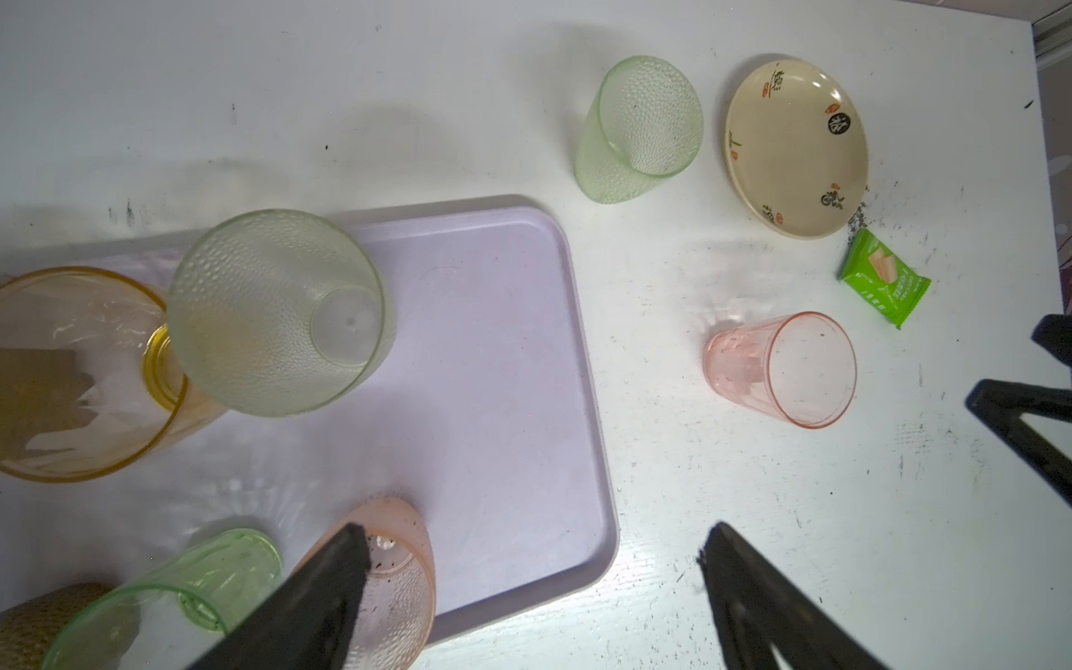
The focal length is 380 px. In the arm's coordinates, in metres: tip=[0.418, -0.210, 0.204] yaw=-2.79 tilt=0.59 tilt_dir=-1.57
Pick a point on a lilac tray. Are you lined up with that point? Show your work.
Lilac tray: at (467, 431)
Going straight down, the gripper lands at: (472, 424)
Offset right in the picture ≈ -0.004 m
Offset up in the picture ≈ -0.005 m
Picture right, in the arm's axes = (cos(yaw), sin(yaw)) = (cos(-2.79), sin(-2.79)) = (-0.939, -0.344)
Picture up, in the arm's axes = (-sin(yaw), cos(yaw)) = (0.344, -0.939)
Move = offset right × picture right + offset up × picture up = -0.004 × (-0.939, -0.344) + (-0.005) × (0.344, -0.939) = (0.002, 0.006) m
New position = tip + move = (0.418, -0.210) + (0.002, 0.006) = (0.420, -0.204) m
Distance to move = √(0.002² + 0.006²) = 0.006 m
Lined up (within 0.02 m)? 0.006 < 0.02, so yes
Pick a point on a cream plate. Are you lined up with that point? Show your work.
Cream plate: at (794, 143)
Going straight down, the gripper lands at: (472, 424)
Offset right in the picture ≈ 0.294 m
Offset up in the picture ≈ 0.230 m
Picture right, in the arm's axes = (cos(yaw), sin(yaw)) = (cos(-2.79), sin(-2.79)) = (-0.939, -0.344)
Picture up, in the arm's axes = (-sin(yaw), cos(yaw)) = (0.344, -0.939)
Move = offset right × picture right + offset up × picture up = 0.294 × (-0.939, -0.344) + 0.230 × (0.344, -0.939) = (-0.197, -0.317) m
New position = tip + move = (0.418, -0.210) + (-0.197, -0.317) = (0.221, -0.527) m
Distance to move = √((-0.197)² + (-0.317)²) = 0.373 m
Lined up (within 0.02 m)? 0.373 ≥ 0.02, so no
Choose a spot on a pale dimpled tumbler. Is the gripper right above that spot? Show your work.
Pale dimpled tumbler: at (761, 366)
Going straight down, the gripper lands at: (472, 424)
Offset right in the picture ≈ 0.183 m
Offset up in the picture ≈ 0.038 m
Picture right, in the arm's axes = (cos(yaw), sin(yaw)) = (cos(-2.79), sin(-2.79)) = (-0.939, -0.344)
Picture up, in the arm's axes = (-sin(yaw), cos(yaw)) = (0.344, -0.939)
Move = offset right × picture right + offset up × picture up = 0.183 × (-0.939, -0.344) + 0.038 × (0.344, -0.939) = (-0.159, -0.099) m
New position = tip + move = (0.418, -0.210) + (-0.159, -0.099) = (0.259, -0.309) m
Distance to move = √((-0.159)² + (-0.099)²) = 0.187 m
Lined up (within 0.02 m)? 0.187 ≥ 0.02, so no
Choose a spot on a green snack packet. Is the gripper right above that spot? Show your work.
Green snack packet: at (884, 280)
Going straight down, the gripper lands at: (472, 424)
Offset right in the picture ≈ 0.371 m
Offset up in the picture ≈ 0.109 m
Picture right, in the arm's axes = (cos(yaw), sin(yaw)) = (cos(-2.79), sin(-2.79)) = (-0.939, -0.344)
Picture up, in the arm's axes = (-sin(yaw), cos(yaw)) = (0.344, -0.939)
Move = offset right × picture right + offset up × picture up = 0.371 × (-0.939, -0.344) + 0.109 × (0.344, -0.939) = (-0.311, -0.230) m
New position = tip + move = (0.418, -0.210) + (-0.311, -0.230) = (0.107, -0.440) m
Distance to move = √((-0.311)² + (-0.230)²) = 0.387 m
Lined up (within 0.02 m)? 0.387 ≥ 0.02, so no
